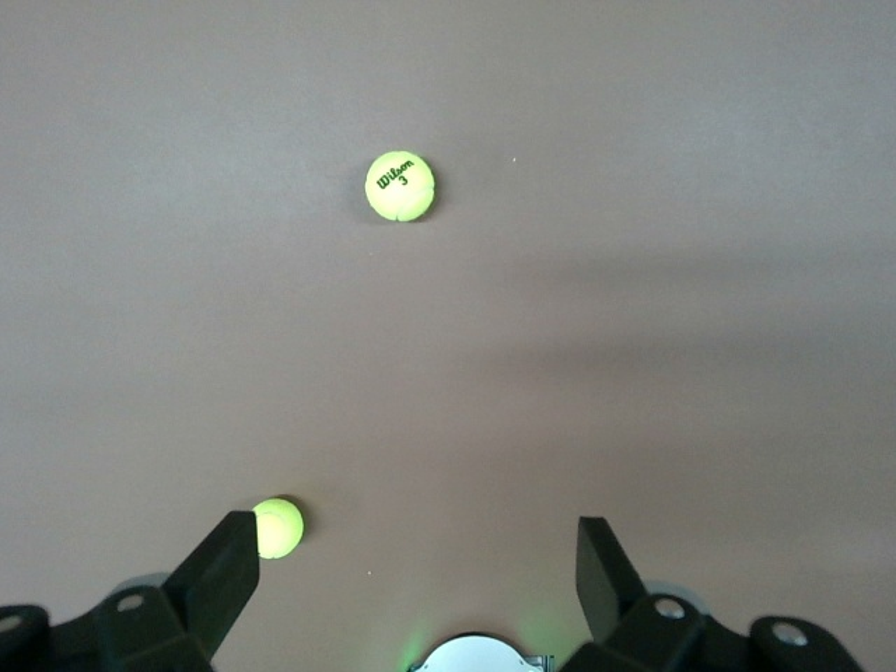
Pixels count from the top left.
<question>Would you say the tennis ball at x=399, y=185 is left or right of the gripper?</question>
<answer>left</answer>
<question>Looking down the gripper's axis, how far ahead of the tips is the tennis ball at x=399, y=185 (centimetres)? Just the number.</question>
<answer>37.3</answer>
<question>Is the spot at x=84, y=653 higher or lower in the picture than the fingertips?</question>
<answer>lower</answer>
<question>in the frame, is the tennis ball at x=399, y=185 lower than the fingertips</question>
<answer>no</answer>
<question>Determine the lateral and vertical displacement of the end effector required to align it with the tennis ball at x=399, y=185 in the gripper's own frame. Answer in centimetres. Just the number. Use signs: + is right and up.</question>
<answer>[-4.1, 18.0]</answer>
